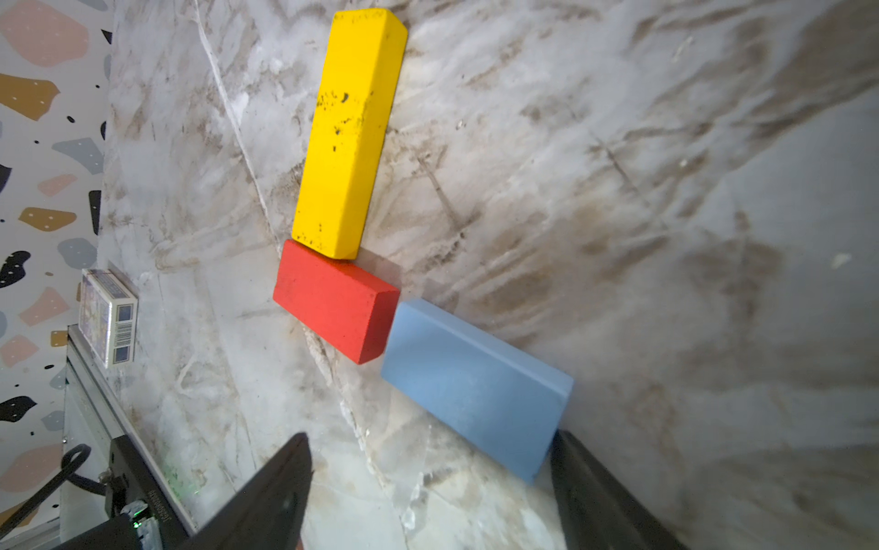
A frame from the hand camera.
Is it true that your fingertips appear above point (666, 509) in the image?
Yes.
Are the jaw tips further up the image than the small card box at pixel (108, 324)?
No.
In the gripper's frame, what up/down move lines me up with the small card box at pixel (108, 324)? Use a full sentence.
The up/down offset of the small card box at pixel (108, 324) from the tool axis, in the end effector's frame, is 2.6 inches down.
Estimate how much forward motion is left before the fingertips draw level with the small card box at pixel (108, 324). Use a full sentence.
The approach-axis offset between the TCP and the small card box at pixel (108, 324) is 6.0 inches.
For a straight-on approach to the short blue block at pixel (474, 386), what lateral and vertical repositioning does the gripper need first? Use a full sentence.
For a straight-on approach to the short blue block at pixel (474, 386), shift the end effector 0.5 inches right and 0.7 inches up.
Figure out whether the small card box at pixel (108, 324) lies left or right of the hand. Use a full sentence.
To reach the small card box at pixel (108, 324), the hand has to go left.
